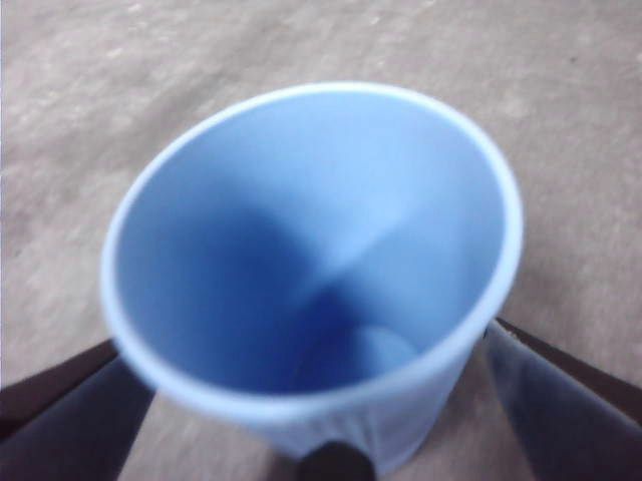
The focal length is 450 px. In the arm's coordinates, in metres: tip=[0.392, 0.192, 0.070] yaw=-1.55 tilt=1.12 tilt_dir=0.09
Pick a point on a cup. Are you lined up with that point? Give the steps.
Cup: at (311, 258)
Where the gripper would land, going straight down: (342, 392)
Error right in the image ≈ -0.005 m
Error up in the image ≈ 0.024 m
Image right, in the arm's axes = (cos(yaw), sin(yaw)) = (cos(-1.55), sin(-1.55)) = (0.021, -1.000)
Image up, in the arm's axes = (-sin(yaw), cos(yaw)) = (1.000, 0.021)
Move = error right · image right + error up · image up = -0.005 · (0.021, -1.000) + 0.024 · (1.000, 0.021) = (0.024, 0.006) m
Goal = tip + move = (0.392, 0.192) + (0.024, 0.006) = (0.416, 0.198) m
Distance to move = √(0.024² + 0.006²) = 0.025 m
Lined up (within 0.02 m)? 0.025 ≥ 0.02, so no
